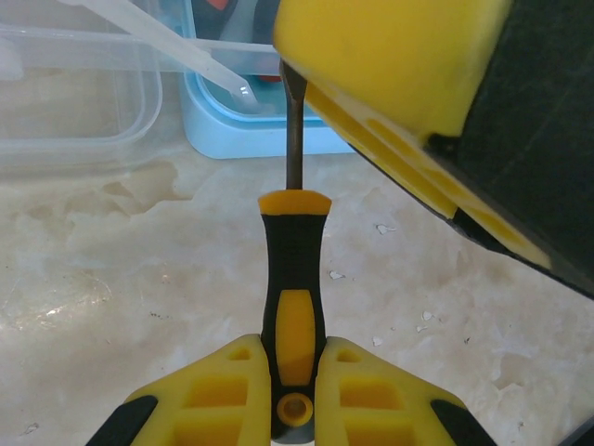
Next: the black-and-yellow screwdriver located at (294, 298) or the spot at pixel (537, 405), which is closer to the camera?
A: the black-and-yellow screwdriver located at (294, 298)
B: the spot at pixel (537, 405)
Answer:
A
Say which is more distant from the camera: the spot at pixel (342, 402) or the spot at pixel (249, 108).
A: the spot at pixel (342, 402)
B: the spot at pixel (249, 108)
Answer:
B
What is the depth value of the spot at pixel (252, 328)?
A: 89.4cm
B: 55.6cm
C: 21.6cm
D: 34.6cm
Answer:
C
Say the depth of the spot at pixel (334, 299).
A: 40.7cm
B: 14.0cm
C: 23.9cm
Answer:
C
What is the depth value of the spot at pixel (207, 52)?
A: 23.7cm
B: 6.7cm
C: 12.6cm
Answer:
C
